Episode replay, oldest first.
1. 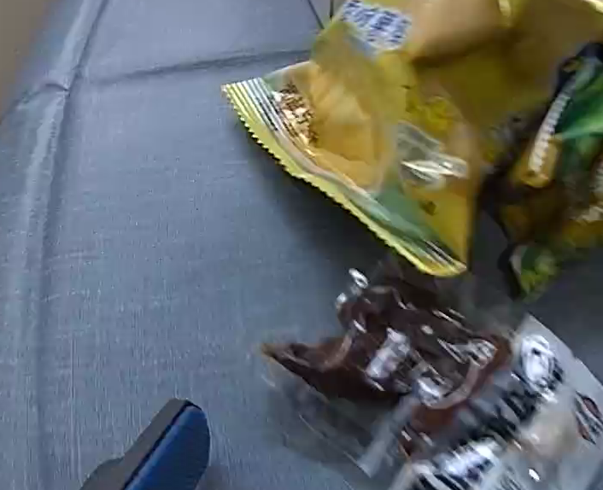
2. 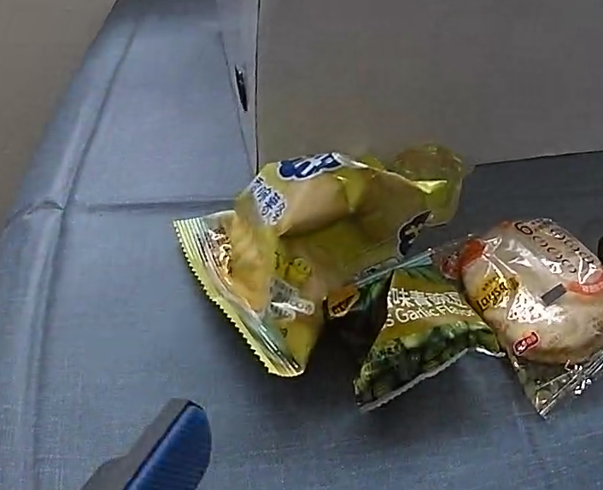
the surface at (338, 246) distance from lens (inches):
8.0
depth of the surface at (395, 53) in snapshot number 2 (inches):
8.8
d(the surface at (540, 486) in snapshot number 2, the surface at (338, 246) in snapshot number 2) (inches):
4.9
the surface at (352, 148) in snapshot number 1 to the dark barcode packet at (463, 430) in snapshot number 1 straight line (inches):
3.0
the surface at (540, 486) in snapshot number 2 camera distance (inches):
6.9
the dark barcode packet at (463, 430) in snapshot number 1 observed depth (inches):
4.1
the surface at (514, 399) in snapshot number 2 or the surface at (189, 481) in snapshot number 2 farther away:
surface at (514, 399) in snapshot number 2
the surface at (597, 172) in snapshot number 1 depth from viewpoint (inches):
4.5
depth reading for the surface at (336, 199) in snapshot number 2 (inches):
7.6
